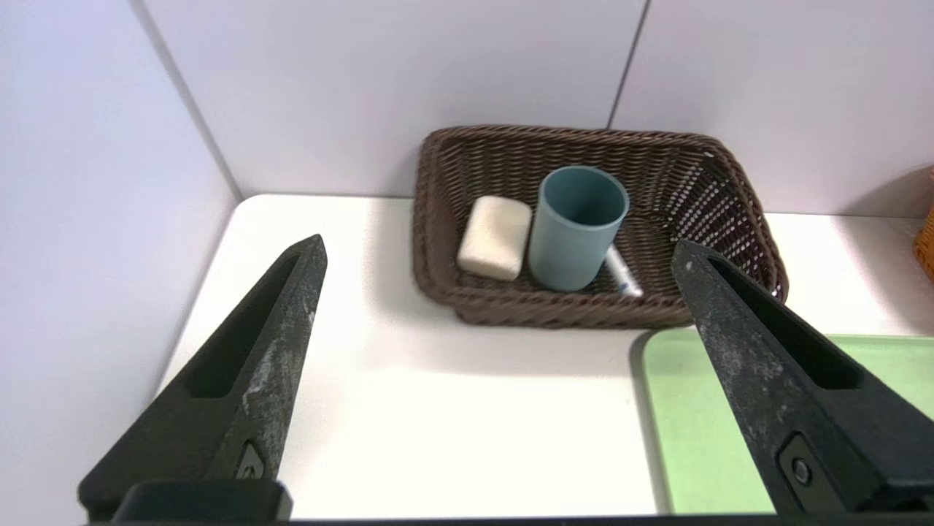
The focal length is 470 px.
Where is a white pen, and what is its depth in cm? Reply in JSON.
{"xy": [621, 271], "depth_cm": 48.5}
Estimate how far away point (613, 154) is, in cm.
47.1
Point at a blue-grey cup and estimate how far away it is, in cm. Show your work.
Location: (576, 226)
Edges: (535, 212), (610, 245)
Span in the image = √((610 − 535)² + (245 − 212)²) = 82 px
Real span ≈ 7.2 cm
Distance = focal length × real span / span in the image = 470 × 7.2 / 82 = 41.3 cm
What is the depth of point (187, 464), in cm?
6.3
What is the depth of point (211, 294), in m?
0.468
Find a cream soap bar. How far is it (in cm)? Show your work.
Location: (495, 236)
Edges: (465, 230), (525, 244)
Span in the image = √((525 − 465)² + (244 − 230)²) = 62 px
Real span ≈ 6.1 cm
Distance = focal length × real span / span in the image = 470 × 6.1 / 62 = 46.2 cm
